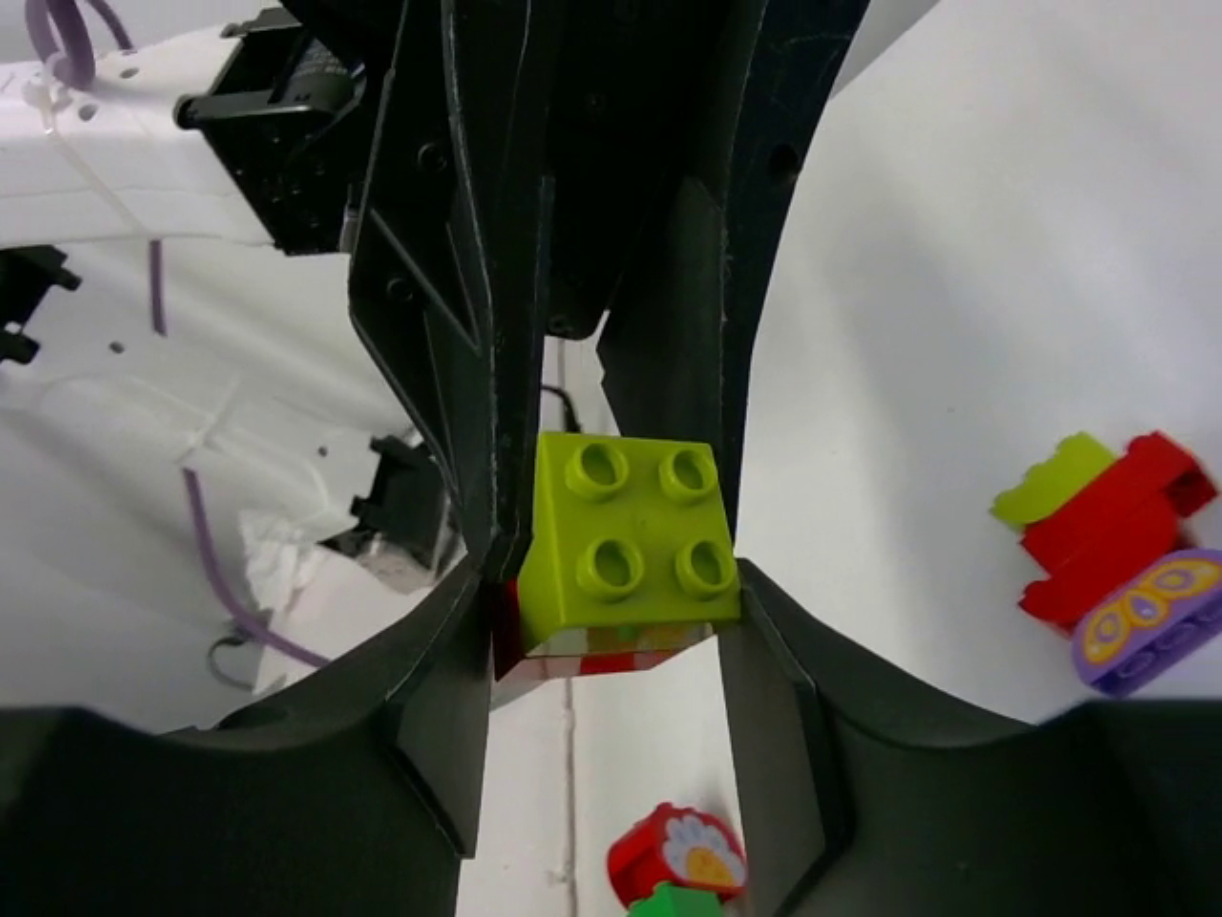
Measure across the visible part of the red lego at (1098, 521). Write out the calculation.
Real span: about 3.4 cm
Endpoints: (1077, 495), (1139, 570)
Apparent span = sqrt((1139 - 1077)^2 + (570 - 495)^2) = 97 px
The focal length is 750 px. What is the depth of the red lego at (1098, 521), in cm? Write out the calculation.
Distance = focal length * real span / apparent span = 750 * 3.4 / 97 = 26.3 cm
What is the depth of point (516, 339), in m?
0.123
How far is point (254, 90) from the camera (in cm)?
24.0
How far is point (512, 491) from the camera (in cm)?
12.2
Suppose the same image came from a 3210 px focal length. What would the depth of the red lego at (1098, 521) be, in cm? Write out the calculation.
Distance = focal length * real span / apparent span = 3210 * 3.4 / 97 = 112.5 cm
